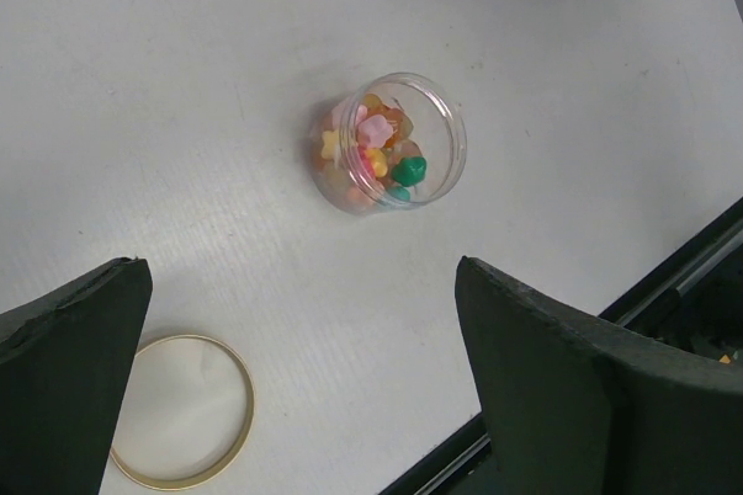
Is it a move to the right to line the TCP up with the jar at (388, 144)?
A. Yes B. No
A.
how much further forward from fingertips to the jar at (388, 144)
A. 0.161 m B. 0.245 m C. 0.106 m
A.
